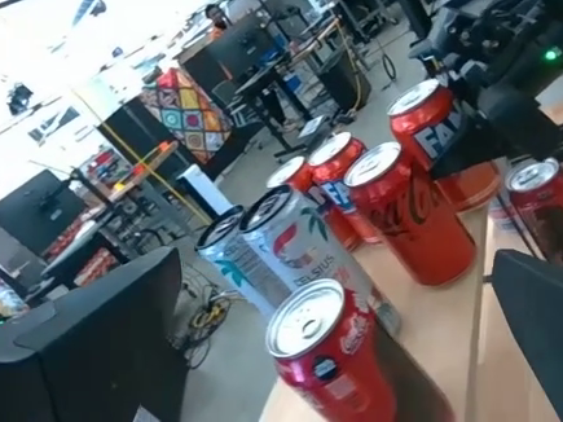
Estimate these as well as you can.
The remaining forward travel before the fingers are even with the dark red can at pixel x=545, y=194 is 30.0 cm.
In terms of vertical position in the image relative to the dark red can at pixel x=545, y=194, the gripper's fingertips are further down.
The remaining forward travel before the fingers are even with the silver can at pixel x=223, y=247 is 20.9 cm.
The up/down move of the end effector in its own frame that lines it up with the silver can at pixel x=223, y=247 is 10.3 cm down.
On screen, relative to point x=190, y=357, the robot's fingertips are higher.
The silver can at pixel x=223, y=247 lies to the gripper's left.
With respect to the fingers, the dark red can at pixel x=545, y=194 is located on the right.
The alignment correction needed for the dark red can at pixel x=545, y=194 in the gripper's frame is 23.7 cm to the right and 9.0 cm down.
